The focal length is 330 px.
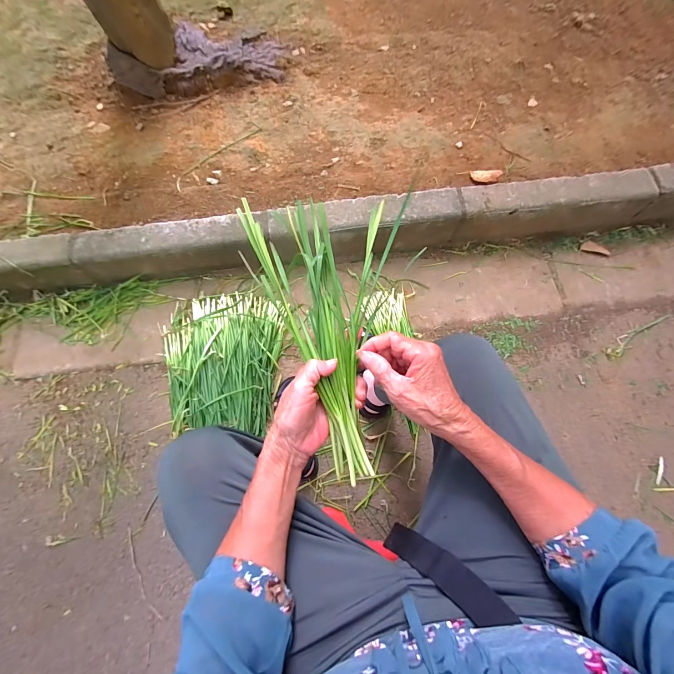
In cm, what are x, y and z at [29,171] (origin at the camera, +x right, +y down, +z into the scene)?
(-95.1, -51.0, 100.4)

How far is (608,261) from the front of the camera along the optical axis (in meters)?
0.919

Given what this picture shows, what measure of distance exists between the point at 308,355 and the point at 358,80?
1.227 metres

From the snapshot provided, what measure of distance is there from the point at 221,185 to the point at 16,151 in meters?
0.674

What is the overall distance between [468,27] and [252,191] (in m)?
1.068

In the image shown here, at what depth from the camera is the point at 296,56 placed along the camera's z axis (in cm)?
117.5

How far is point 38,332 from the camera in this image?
88.9cm

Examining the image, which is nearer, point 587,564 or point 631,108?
point 587,564

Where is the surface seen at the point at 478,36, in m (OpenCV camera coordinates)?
(0.524, -1.114, 1.205)

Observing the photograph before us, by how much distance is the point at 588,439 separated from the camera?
757mm

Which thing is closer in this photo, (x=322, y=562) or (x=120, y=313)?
(x=322, y=562)

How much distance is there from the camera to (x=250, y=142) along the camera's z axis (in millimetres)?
1035

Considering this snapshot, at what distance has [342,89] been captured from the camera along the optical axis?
113.5 cm

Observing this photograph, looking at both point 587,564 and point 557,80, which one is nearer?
point 587,564

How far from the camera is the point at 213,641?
259 mm

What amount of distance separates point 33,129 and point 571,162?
1.715 meters

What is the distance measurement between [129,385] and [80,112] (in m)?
0.929

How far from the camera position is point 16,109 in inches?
42.89

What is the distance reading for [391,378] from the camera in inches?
12.40

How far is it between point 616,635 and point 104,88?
1.662 metres

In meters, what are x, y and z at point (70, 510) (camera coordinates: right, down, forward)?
(-0.603, 0.393, 0.737)

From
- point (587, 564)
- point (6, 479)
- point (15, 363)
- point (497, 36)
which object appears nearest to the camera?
point (587, 564)

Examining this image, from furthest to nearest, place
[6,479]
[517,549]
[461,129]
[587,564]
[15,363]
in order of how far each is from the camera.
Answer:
[461,129]
[15,363]
[6,479]
[517,549]
[587,564]
